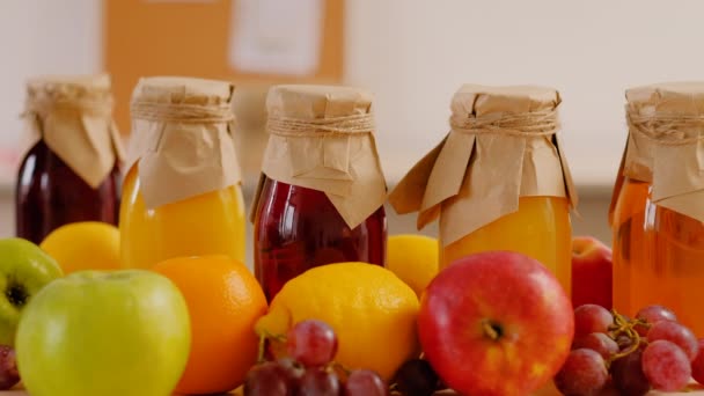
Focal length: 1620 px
The red grape at (666, 366) has a width of 2.6 centimetres.
The span of the glass bottle at (317, 185) from edge to edge is 6.6 centimetres.
The distance between the lens and the red grape at (666, 366) is 77.0 centimetres.
